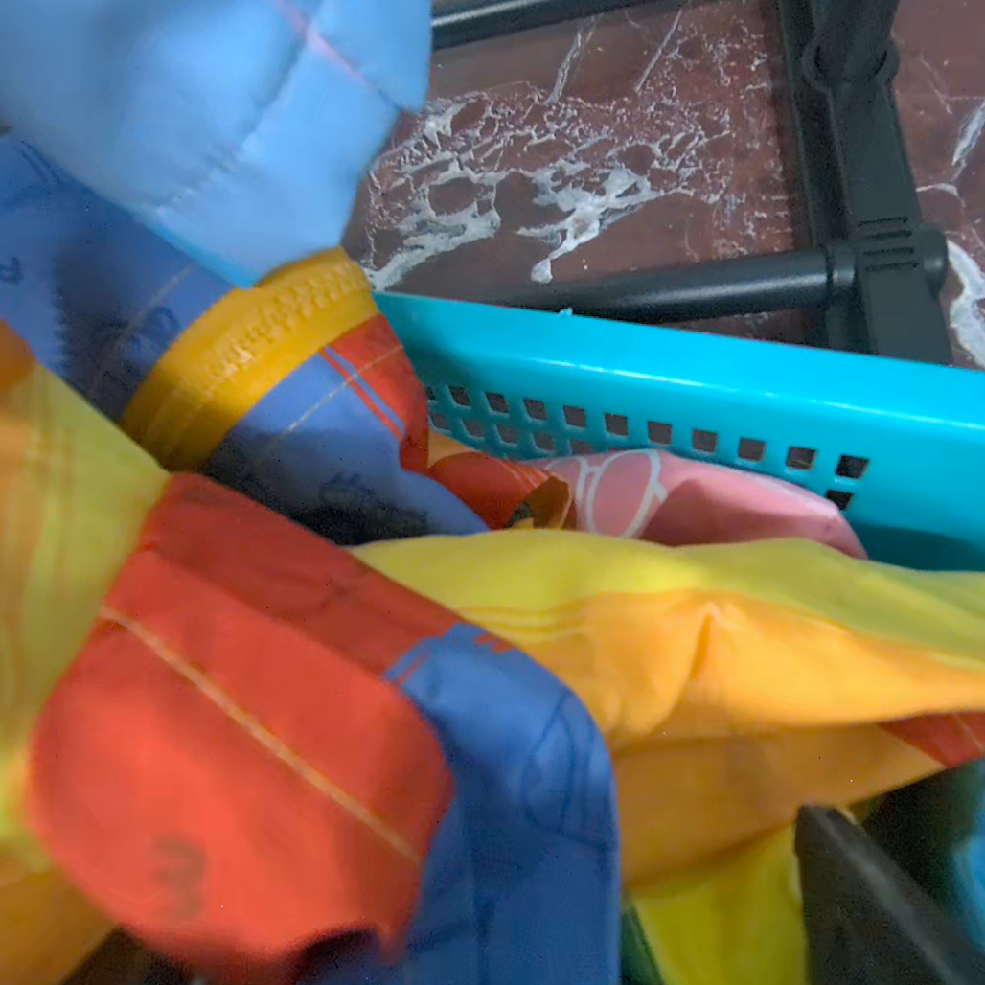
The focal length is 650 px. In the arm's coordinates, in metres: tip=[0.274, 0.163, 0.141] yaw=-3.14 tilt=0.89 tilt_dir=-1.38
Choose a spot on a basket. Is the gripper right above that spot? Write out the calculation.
Basket: at (973, 469)
Where the gripper would land: (619, 805)
Offset right in the picture ≈ 0.082 m
Offset up in the picture ≈ 0.061 m
Picture right, in the arm's axes = (cos(yaw), sin(yaw)) = (cos(-3.14), sin(-3.14)) = (-1.000, -0.002)
Picture up, in the arm's axes = (-sin(yaw), cos(yaw)) = (0.002, -1.000)
Move = offset right × picture right + offset up × picture up = 0.082 × (-1.000, -0.002) + 0.061 × (0.002, -1.000) = (-0.082, -0.061) m
Goal = tip + move = (0.274, 0.163) + (-0.082, -0.061) = (0.192, 0.102) m
Distance to move = √((-0.082)² + (-0.061)²) = 0.102 m
Lined up (within 0.02 m)? 0.102 ≥ 0.02, so no
